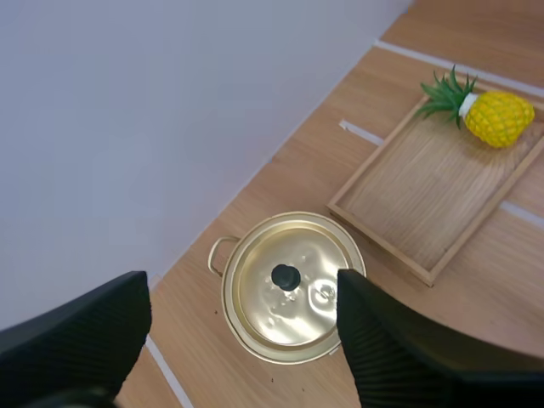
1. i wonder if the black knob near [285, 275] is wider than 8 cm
no
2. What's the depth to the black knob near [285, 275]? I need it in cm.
Close to 39.3 cm.
